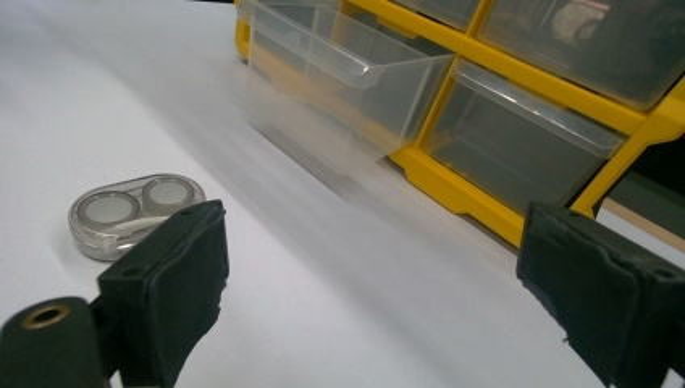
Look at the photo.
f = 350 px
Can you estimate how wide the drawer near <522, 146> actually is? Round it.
8 cm.
